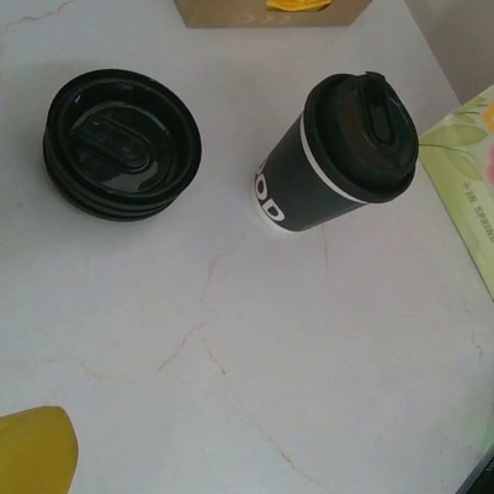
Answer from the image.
**If this photo were flipped horizontally, which side would the lidded coffee cup be on, right or left?
a. right
b. left**
b. left

**Suppose the planner mirrors the frame horizontally. Which side, left or right, holds the lidded coffee cup?
a. left
b. right**
a. left

